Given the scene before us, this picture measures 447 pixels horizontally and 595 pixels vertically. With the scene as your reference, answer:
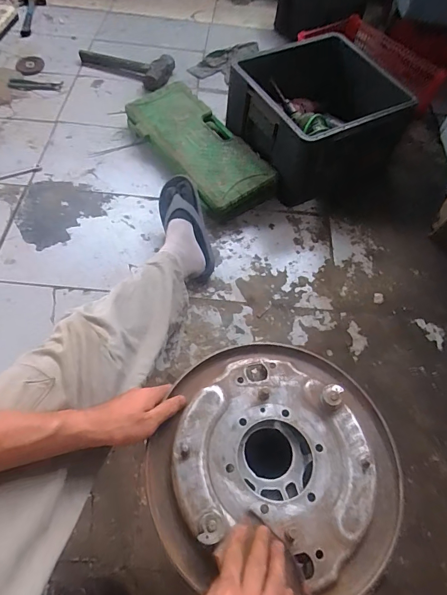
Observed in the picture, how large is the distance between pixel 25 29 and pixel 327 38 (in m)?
1.071

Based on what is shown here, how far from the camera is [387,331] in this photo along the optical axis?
0.868 meters

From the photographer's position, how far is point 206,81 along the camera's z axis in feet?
4.318

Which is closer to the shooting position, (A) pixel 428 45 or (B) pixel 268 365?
(B) pixel 268 365

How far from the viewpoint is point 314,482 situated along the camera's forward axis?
455 millimetres

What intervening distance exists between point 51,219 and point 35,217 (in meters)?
0.041

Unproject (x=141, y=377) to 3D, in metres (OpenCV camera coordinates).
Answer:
(-0.127, 0.123, 0.595)

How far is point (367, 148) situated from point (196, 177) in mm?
456

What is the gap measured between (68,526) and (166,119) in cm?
101.5

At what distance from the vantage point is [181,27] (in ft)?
4.871

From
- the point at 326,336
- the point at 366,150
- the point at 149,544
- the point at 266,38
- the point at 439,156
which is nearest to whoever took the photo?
the point at 149,544

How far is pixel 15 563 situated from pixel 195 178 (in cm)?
84.8

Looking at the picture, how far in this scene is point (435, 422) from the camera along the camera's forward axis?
0.764 metres

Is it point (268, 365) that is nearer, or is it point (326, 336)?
point (268, 365)

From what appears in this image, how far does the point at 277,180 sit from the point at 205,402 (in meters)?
0.672

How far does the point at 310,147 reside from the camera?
35.63 inches

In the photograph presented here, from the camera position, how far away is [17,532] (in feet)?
1.176

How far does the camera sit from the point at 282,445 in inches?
24.68

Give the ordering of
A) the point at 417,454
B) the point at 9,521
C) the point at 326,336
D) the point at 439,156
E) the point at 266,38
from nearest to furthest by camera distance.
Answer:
the point at 9,521, the point at 417,454, the point at 326,336, the point at 439,156, the point at 266,38

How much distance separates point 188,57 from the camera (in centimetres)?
135.1

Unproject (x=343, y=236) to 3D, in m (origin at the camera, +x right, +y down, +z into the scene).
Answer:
(0.312, -0.160, 1.005)

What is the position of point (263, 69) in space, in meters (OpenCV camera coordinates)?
(0.111, -0.628, 1.061)

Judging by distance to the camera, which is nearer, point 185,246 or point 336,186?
point 185,246
